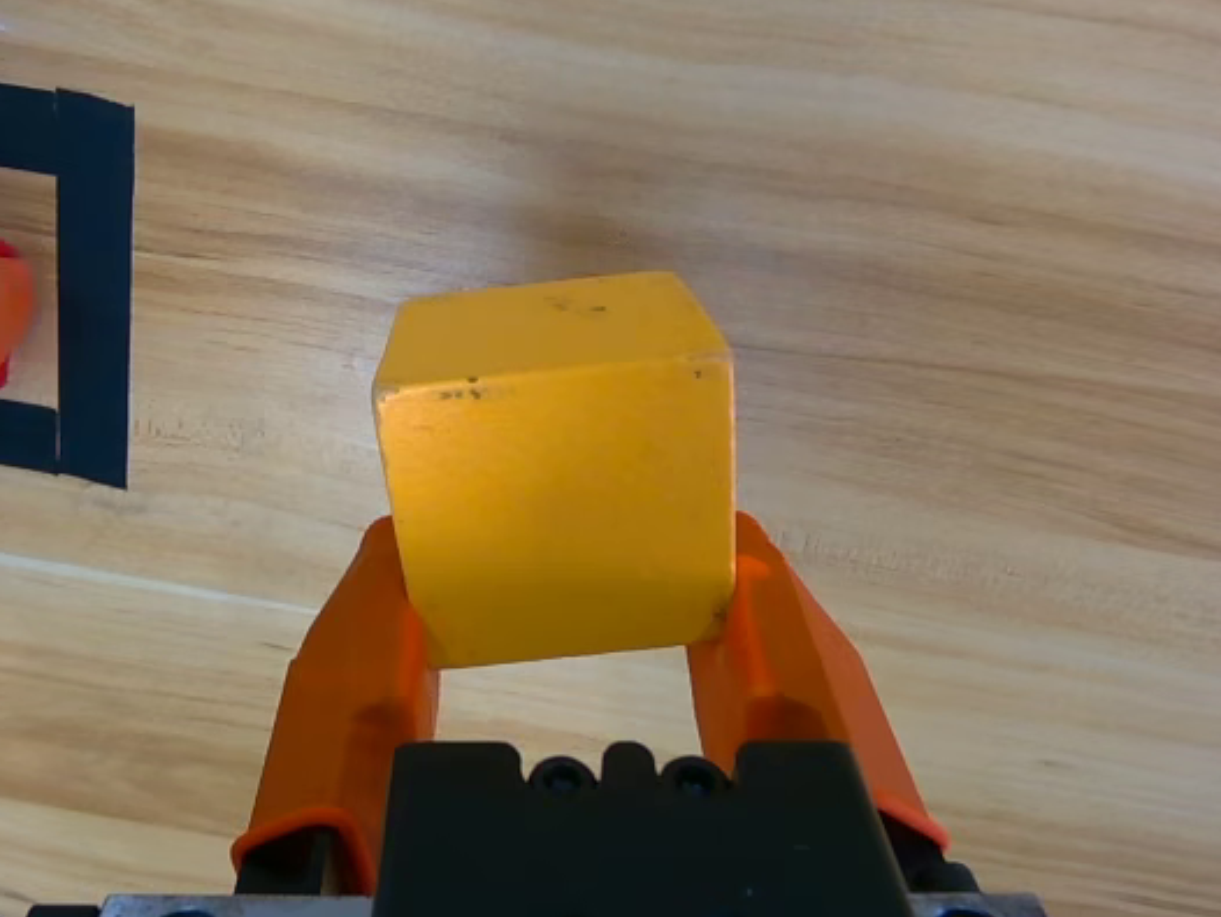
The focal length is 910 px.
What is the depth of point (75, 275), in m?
0.24
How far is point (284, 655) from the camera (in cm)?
27.5
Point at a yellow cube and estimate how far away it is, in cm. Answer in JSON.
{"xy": [553, 416], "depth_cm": 11.1}
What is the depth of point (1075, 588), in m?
0.25
